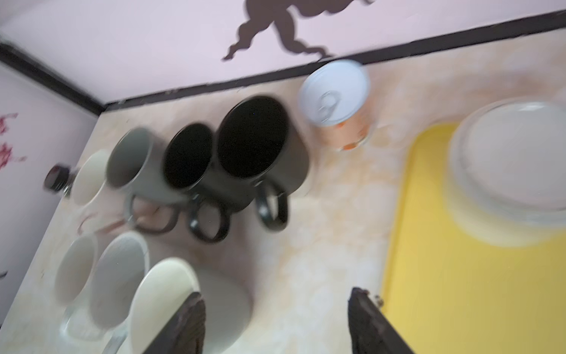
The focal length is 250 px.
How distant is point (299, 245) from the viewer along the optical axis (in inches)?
11.53

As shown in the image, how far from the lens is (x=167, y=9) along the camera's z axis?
0.375 metres

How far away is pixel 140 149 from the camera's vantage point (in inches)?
13.05

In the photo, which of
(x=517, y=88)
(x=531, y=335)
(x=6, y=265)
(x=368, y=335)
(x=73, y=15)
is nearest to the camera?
(x=368, y=335)

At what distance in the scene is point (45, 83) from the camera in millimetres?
561

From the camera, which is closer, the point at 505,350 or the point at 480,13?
the point at 505,350

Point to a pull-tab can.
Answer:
(334, 96)

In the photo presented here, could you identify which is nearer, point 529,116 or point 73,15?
point 529,116

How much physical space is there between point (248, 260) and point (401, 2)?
13.70 inches

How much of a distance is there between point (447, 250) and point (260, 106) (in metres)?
0.212

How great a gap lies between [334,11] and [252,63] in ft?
0.528

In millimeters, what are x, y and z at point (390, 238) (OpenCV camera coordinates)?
(104, 55, 255)

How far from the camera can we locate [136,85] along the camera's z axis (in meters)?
0.565

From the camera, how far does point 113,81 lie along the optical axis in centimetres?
56.6

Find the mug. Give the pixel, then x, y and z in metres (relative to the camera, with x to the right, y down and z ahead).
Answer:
[282, 158], at (-0.001, -0.016, 0.221)

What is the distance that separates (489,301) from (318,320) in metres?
0.141

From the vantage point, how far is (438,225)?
0.239 meters

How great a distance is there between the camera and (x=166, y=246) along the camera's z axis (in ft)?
0.967

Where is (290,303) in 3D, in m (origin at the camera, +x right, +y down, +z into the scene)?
(0.007, 0.123, 0.277)
